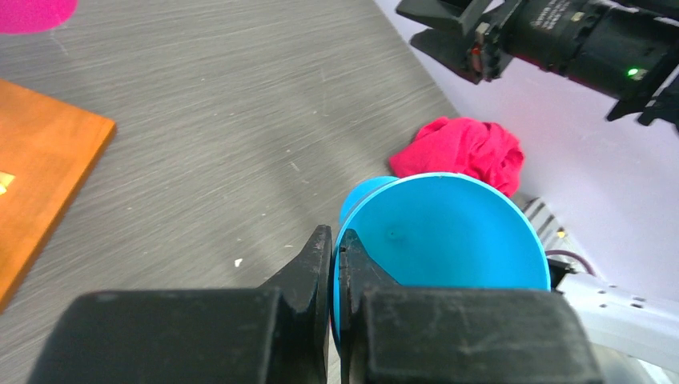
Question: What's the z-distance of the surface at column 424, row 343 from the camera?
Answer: Approximately 3.1 centimeters.

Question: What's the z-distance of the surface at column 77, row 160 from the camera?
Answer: Approximately 35.4 centimeters.

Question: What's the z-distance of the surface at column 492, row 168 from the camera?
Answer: Approximately 54.8 centimeters.

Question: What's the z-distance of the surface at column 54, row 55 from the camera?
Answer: Approximately 40.5 centimeters.

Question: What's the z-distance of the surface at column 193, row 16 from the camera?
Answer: Approximately 50.9 centimeters.

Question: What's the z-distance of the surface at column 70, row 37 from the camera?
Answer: Approximately 42.1 centimeters.

